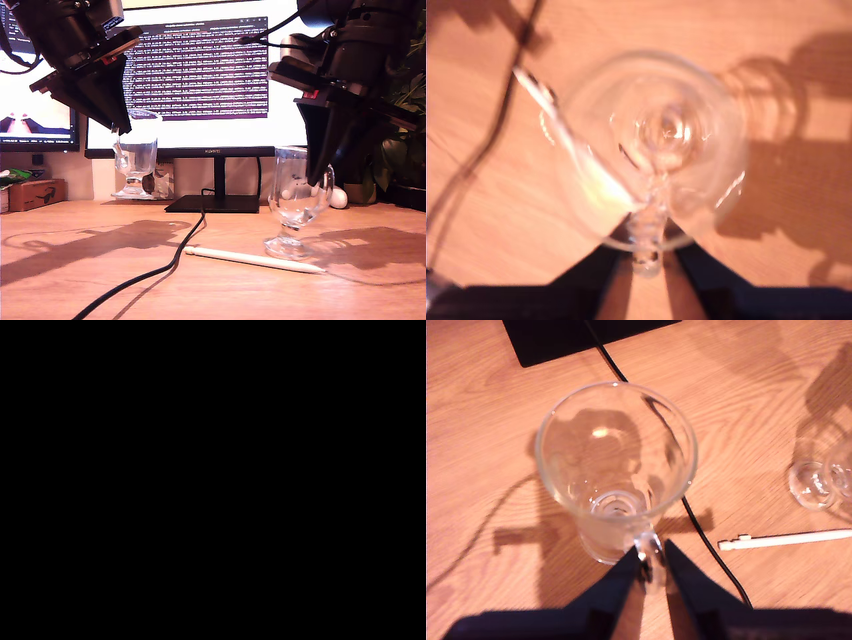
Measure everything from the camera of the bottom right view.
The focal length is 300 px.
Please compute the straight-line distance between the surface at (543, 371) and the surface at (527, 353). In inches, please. The distance separating the surface at (543, 371) and the surface at (527, 353) is roughly 0.9 in.
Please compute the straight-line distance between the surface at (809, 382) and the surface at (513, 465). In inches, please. The distance separating the surface at (809, 382) and the surface at (513, 465) is roughly 12.9 in.
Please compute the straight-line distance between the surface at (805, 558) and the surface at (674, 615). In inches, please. The distance separating the surface at (805, 558) and the surface at (674, 615) is roughly 9.3 in.
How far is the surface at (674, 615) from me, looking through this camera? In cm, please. The surface at (674, 615) is at a depth of 10.5 cm.
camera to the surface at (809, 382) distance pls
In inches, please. Measured from the camera, the surface at (809, 382) is 13.5 in away.
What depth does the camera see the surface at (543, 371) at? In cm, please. Seen from the camera, the surface at (543, 371) lies at a depth of 30.5 cm.
